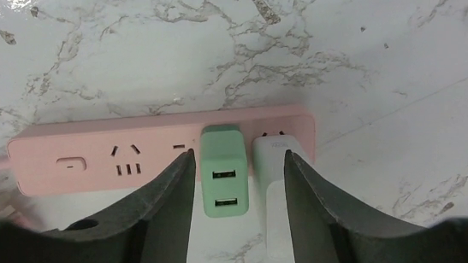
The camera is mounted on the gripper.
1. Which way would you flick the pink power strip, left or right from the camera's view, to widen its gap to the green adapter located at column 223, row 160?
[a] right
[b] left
b
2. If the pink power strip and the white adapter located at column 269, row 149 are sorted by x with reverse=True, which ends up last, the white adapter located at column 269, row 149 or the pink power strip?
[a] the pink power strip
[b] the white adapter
a
